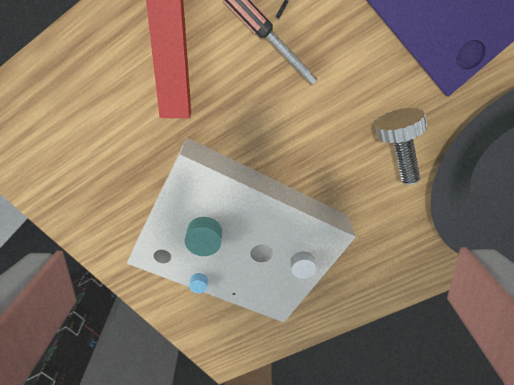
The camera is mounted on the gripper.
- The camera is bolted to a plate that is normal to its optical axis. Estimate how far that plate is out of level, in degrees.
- about 30 degrees
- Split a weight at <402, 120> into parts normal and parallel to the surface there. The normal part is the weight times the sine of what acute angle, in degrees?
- about 0 degrees
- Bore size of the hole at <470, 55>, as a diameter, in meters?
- about 0.027 meters
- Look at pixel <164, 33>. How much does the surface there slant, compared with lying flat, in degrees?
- about 0 degrees
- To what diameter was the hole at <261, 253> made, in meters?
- about 0.027 meters
